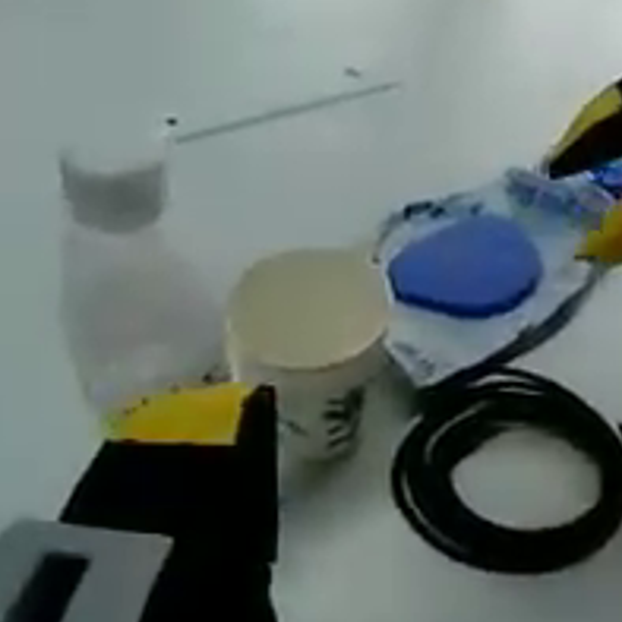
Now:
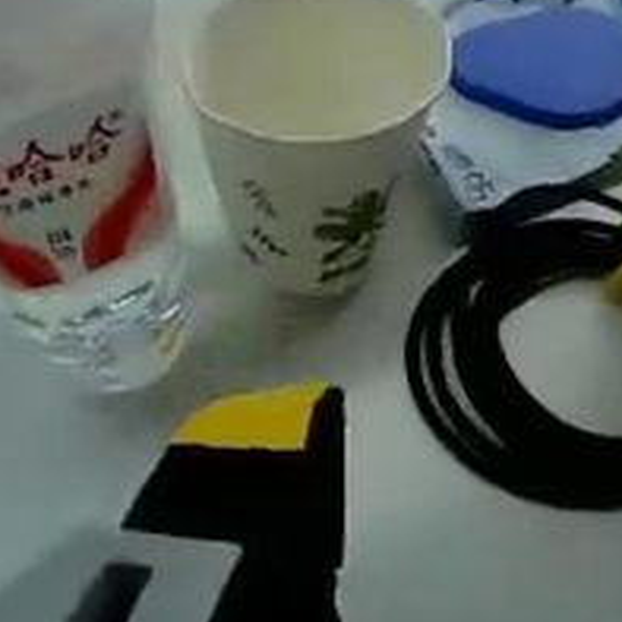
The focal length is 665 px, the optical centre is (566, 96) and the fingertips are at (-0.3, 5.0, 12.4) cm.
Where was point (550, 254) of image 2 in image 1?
[482, 409]
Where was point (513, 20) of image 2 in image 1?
[433, 234]
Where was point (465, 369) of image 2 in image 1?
[431, 498]
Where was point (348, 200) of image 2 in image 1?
[342, 394]
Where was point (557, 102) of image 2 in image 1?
[474, 297]
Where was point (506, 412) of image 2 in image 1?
[461, 528]
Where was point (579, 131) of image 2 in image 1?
[494, 317]
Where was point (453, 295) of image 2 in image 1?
[416, 451]
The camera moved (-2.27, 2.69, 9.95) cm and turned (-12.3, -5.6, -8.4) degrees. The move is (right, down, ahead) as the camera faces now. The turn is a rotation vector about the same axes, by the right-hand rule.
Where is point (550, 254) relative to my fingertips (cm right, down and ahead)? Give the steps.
Match in image 1: (482, 409)
Lens distortion: too large to triangulate
Depth by eye ≈ 23.3 cm
Right of the camera = (x − centre x) × depth / focal length = (550 − 566) × 23.3 / 665 = -0.6 cm
Down from the camera = (y − centre y) × depth / focal length = (254 − 96) × 23.3 / 665 = 5.5 cm
From the fingertips = (right, down, depth) − fingertips = (-0.6, 5.5, 23.3) − (-0.3, 5.0, 12.4) = (-0.3, 0.5, 10.9) cm
Between the fingers? no
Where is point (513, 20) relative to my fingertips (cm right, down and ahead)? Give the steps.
Match in image 1: (433, 234)
Lens distortion: too large to triangulate
Depth by eye ≈ 34.0 cm
Right of the camera = (x − centre x) × depth / focal length = (513 − 566) × 34.0 / 665 = -2.7 cm
Down from the camera = (y − centre y) × depth / focal length = (20 − 96) × 34.0 / 665 = -3.9 cm
From the fingertips = (right, down, depth) − fingertips = (-2.7, -3.9, 34.0) − (-0.3, 5.0, 12.4) = (-2.4, -8.9, 21.6) cm
Between the fingers? no
